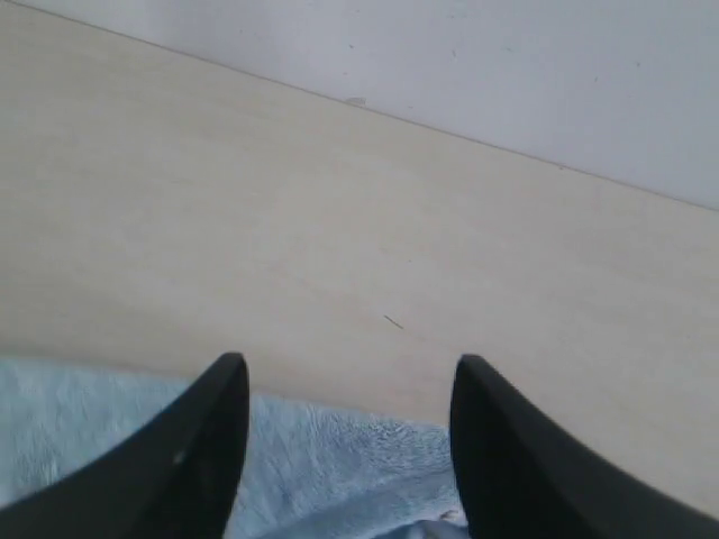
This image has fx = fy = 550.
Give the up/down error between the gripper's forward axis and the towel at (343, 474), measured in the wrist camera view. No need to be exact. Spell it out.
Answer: down: one hundred ninety-five millimetres
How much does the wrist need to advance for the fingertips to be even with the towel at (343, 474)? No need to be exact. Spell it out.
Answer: one hundred eighty-seven millimetres
